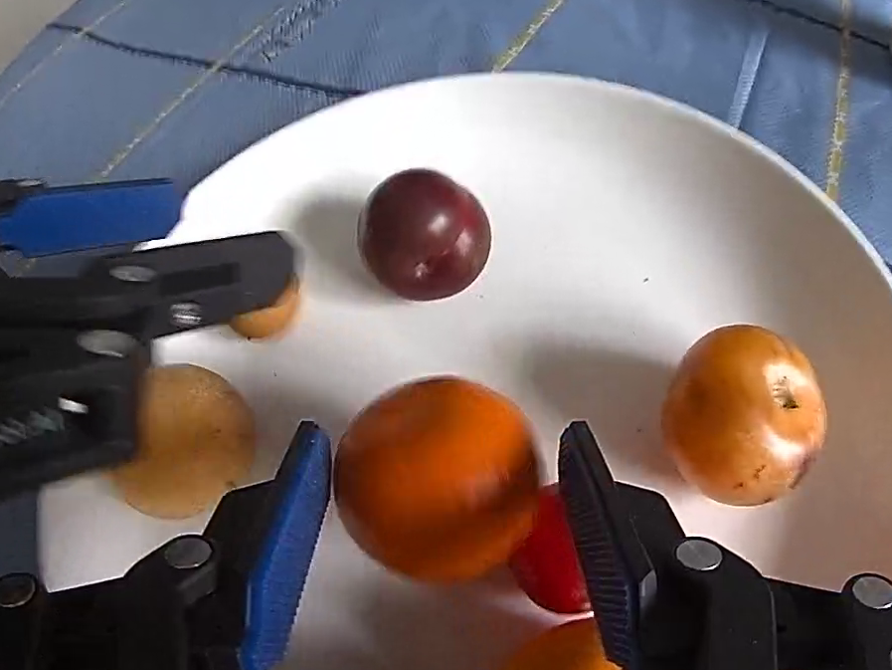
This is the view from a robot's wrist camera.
Is the dark red fruit near (424, 230) thinner than 7.8 centimetres in width?
yep
right or left: to end up in the horizontal centre of the frame, which way does the blue striped cloth near (274, 24) move?
right
Which way, left or right, should the blue striped cloth near (274, 24) be dragged across the image to reach the dark red fruit near (424, 230)?
right
